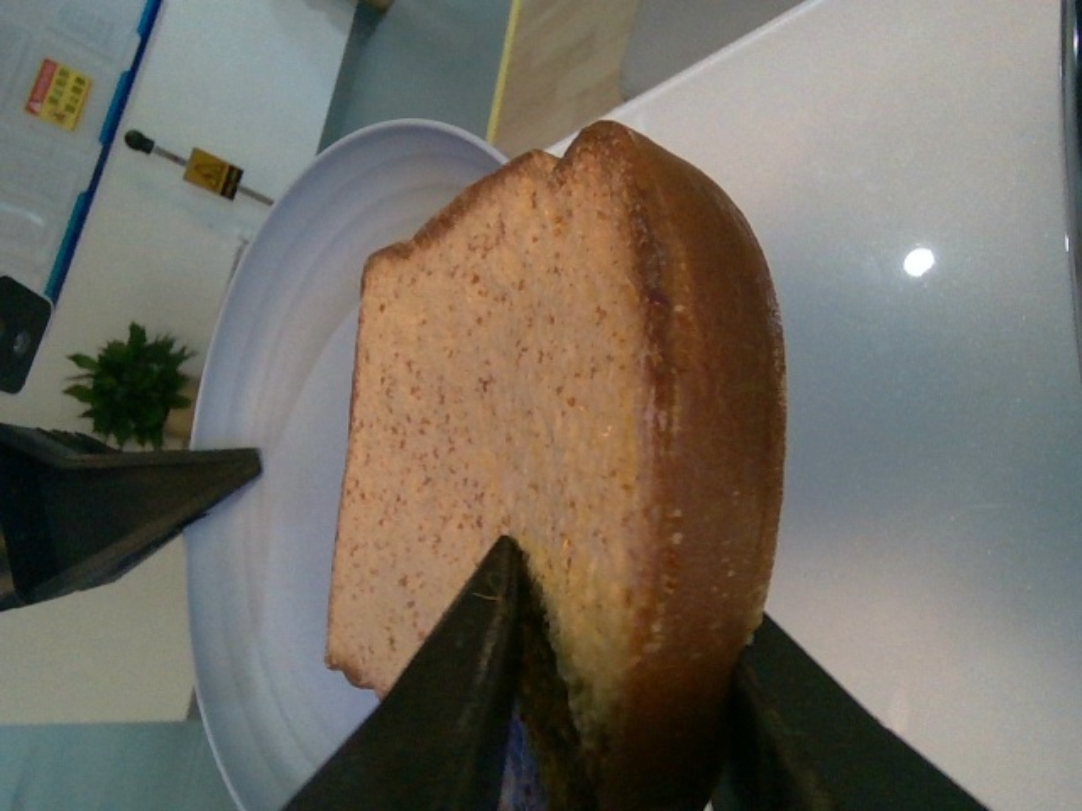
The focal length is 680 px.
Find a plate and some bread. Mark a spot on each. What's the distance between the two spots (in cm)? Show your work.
Plate: pixel (279, 509), depth ≈ 24.5 cm
Bread: pixel (541, 374), depth ≈ 9.4 cm
Difference in the image plane ≈ 10.4 cm
Depth difference = 24.5 - 9.4 = 15.1 cm
Straight-line distance = sqrt(difference in the image plane^2 + depth difference^2) = sqrt(10.4^2 + 15.1^2) = 18.3 cm
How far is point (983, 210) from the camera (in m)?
0.363
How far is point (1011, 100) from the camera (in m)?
0.367
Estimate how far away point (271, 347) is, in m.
0.248
